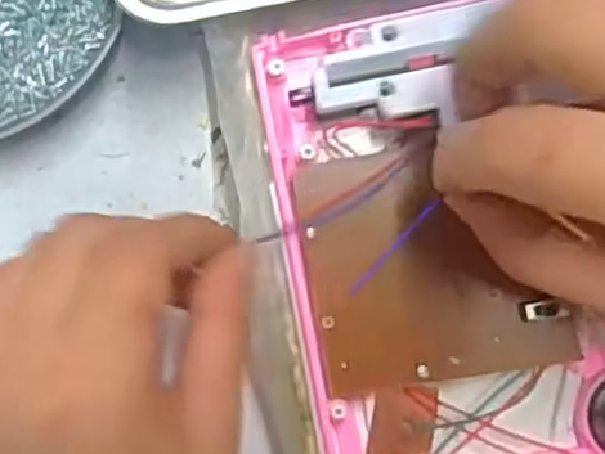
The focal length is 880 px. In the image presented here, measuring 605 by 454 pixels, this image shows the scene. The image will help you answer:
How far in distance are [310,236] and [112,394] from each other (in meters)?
0.092

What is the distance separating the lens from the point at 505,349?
281 mm

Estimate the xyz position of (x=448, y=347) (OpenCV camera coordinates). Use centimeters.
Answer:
(4.3, 3.7, 28.0)

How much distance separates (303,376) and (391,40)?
0.347 feet

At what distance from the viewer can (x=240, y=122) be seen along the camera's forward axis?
28.6 centimetres

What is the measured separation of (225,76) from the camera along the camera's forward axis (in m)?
0.287

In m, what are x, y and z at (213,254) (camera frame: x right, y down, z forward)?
(-0.026, 0.008, 0.254)

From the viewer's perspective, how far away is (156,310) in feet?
0.743

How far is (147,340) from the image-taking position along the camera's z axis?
22.3 cm

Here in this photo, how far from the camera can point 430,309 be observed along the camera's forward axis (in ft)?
0.913

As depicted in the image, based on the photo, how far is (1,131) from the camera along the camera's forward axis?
0.298 metres

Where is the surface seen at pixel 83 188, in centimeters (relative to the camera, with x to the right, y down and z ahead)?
(-8.1, -1.4, 31.6)

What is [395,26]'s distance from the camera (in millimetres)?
269

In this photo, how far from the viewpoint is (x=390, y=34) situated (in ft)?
0.883
